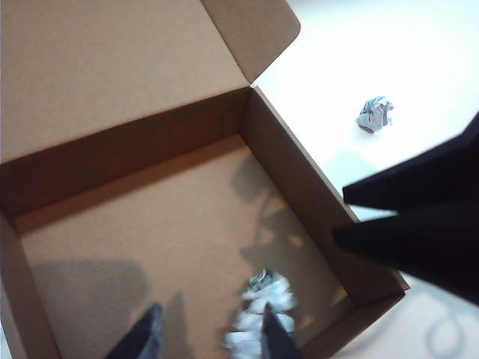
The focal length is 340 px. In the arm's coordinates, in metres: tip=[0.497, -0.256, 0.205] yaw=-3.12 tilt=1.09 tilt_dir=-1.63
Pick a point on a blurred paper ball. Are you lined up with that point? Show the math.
Blurred paper ball: pixel (254, 315)
Going straight down, the gripper lands: below the image
Error right in the image ≈ 0.040 m
Error up in the image ≈ 0.032 m
Image right, in the arm's axes = (cos(yaw), sin(yaw)) = (cos(-3.12), sin(-3.12)) = (-1.000, -0.022)
Image up, in the arm's axes = (-sin(yaw), cos(yaw)) = (0.022, -1.000)
Move = error right * image right + error up * image up = 0.040 * (-1.000, -0.022) + 0.032 * (0.022, -1.000) = (-0.039, -0.033) m
New position = tip + move = (0.497, -0.256) + (-0.039, -0.033) = (0.458, -0.289) m
Length of the move = sqrt((-0.039)^2 + (-0.033)^2) = 0.051 m
Lined up (within 0.02 m)? 0.051 >= 0.02, so no
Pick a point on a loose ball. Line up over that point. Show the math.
Loose ball: pixel (374, 114)
Going straight down, the gripper lands: below the image
Error right in the image ≈ 0.157 m
Error up in the image ≈ 0.227 m
Image right, in the arm's axes = (cos(yaw), sin(yaw)) = (cos(-3.12), sin(-3.12)) = (-1.000, -0.022)
Image up, in the arm's axes = (-sin(yaw), cos(yaw)) = (0.022, -1.000)
Move = error right * image right + error up * image up = 0.157 * (-1.000, -0.022) + 0.227 * (0.022, -1.000) = (-0.152, -0.230) m
New position = tip + move = (0.497, -0.256) + (-0.152, -0.230) = (0.345, -0.486) m
Length of the move = sqrt((-0.152)^2 + (-0.230)^2) = 0.276 m
Lined up before moving (within 0.02 m)? 0.276 >= 0.02, so no
